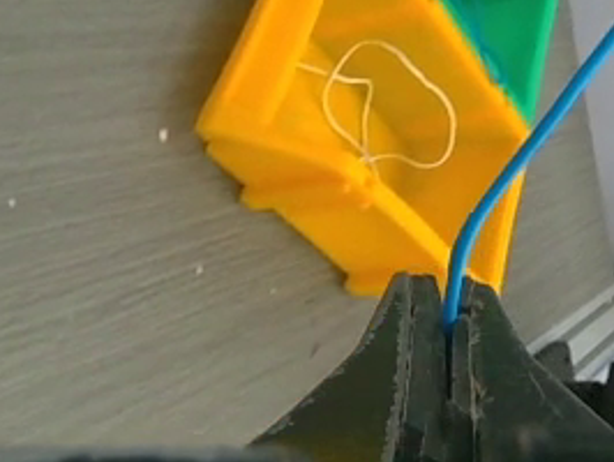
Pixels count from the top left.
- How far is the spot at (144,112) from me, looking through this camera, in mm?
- 407 mm or so.
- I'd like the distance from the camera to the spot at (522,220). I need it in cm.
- 68.7 cm or so.
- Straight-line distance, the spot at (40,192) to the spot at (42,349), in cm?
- 5.9 cm
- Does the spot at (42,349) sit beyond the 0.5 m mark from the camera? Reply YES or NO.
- NO
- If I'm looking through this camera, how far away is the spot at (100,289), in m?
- Estimated at 0.382 m.
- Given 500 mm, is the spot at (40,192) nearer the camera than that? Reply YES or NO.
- YES
